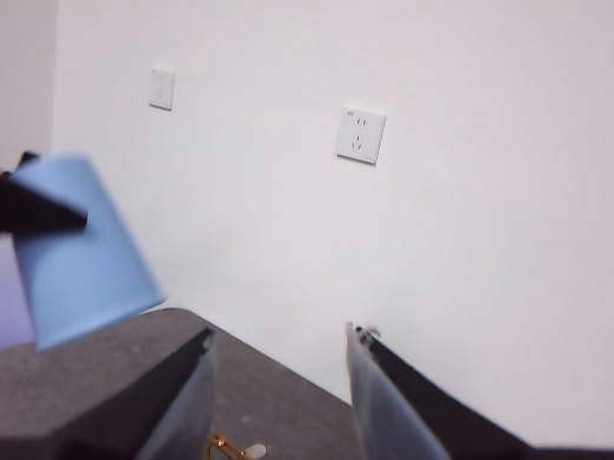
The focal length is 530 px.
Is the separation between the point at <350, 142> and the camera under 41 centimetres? No
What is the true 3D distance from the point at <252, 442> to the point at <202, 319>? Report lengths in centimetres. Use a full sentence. The point at <252, 442> and the point at <202, 319> sit about 42.4 centimetres from each other.
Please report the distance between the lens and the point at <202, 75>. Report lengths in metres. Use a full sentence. From the viewpoint of this photo, the point at <202, 75> is 1.096 metres away.
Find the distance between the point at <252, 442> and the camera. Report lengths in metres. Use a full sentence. The point at <252, 442> appears at a camera distance of 0.862 metres.
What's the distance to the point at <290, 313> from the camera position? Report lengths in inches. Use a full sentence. In camera coordinates, the point at <290, 313> has a depth of 42.3 inches.
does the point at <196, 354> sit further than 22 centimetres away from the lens No
